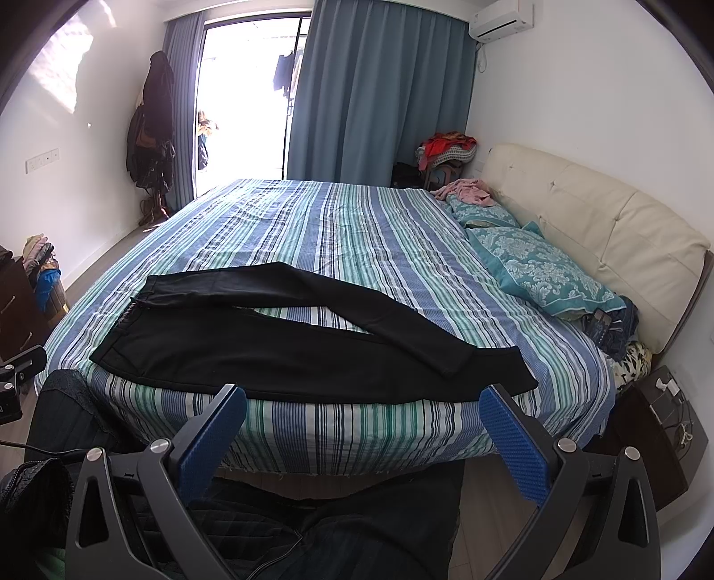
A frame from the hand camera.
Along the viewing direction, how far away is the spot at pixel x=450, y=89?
Close to 200.5 centimetres.

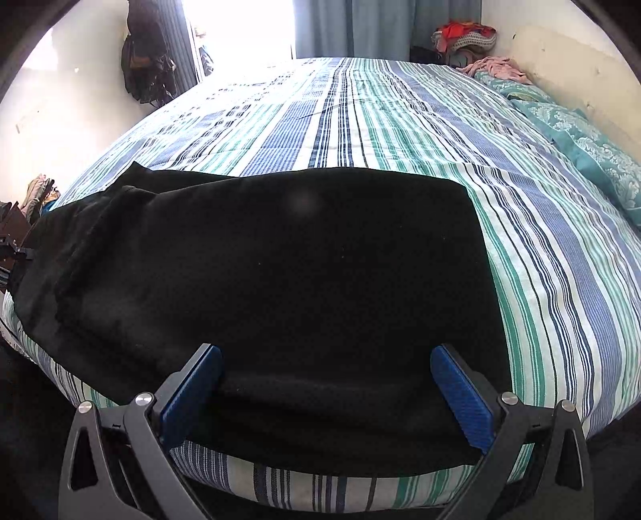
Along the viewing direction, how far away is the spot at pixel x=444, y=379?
Close to 8.7 centimetres.

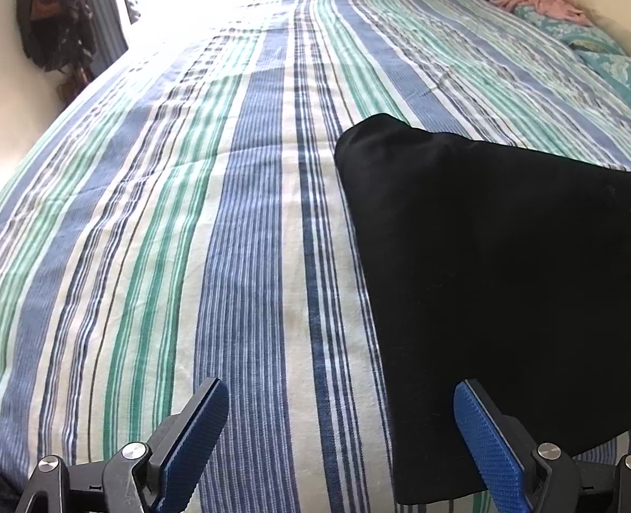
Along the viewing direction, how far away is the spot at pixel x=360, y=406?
Close to 15.3 centimetres.

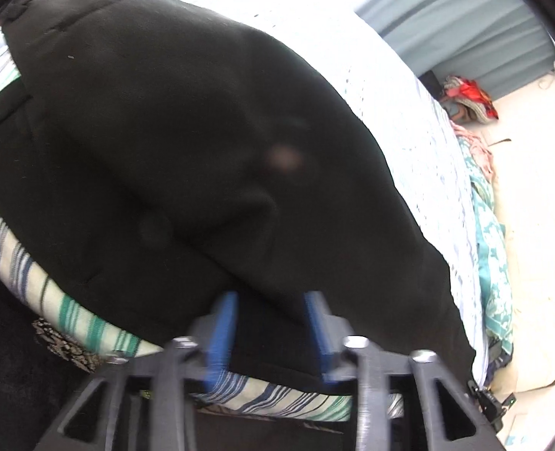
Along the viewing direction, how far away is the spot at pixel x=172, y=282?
Close to 11.5 centimetres.

